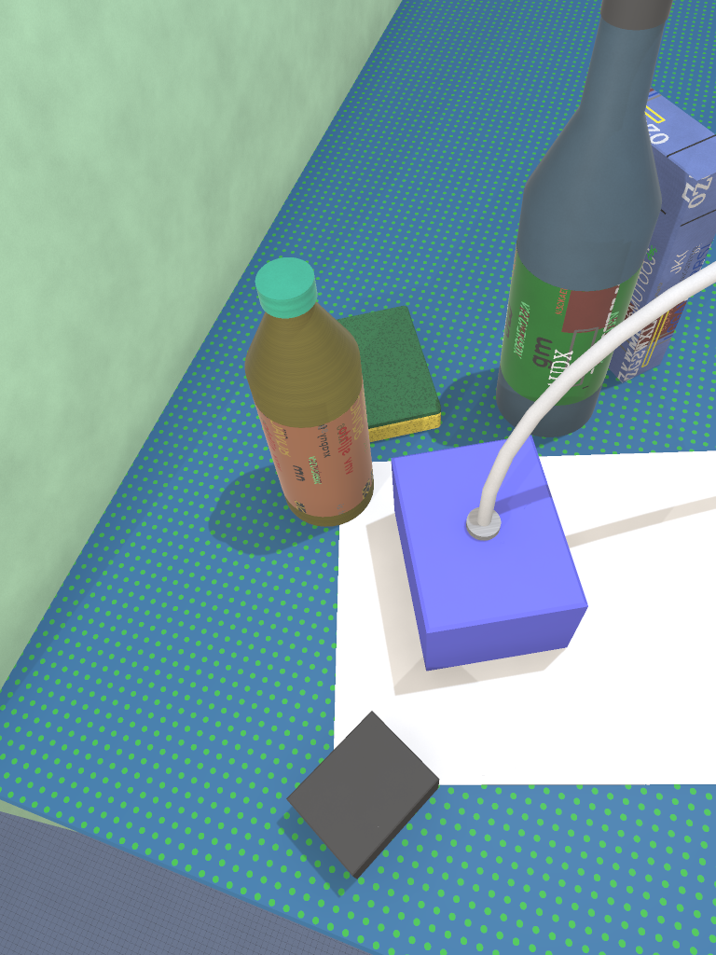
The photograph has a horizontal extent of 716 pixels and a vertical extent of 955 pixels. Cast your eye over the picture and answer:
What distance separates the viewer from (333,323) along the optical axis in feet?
1.316

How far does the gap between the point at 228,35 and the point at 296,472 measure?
34.3 centimetres

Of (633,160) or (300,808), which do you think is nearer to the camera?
(633,160)

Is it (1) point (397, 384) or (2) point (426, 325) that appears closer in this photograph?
(1) point (397, 384)

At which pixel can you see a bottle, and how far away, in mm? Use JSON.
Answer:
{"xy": [309, 397], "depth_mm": 402}

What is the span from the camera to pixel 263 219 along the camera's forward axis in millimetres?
683

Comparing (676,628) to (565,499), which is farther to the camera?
(565,499)

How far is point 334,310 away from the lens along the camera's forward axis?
25.13 inches

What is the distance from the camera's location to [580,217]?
390 millimetres

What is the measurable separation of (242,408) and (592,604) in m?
0.303

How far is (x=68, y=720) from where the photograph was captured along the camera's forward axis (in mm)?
469

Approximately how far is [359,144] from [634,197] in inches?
17.55

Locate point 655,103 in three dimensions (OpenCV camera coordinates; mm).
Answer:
(185, -233, 457)

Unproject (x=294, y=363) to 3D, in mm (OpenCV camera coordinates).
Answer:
(-34, -61, 391)

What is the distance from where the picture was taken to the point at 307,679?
47.2 centimetres

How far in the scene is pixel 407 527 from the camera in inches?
17.26

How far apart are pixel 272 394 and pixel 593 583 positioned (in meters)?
0.250

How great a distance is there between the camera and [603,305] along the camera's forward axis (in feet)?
1.435
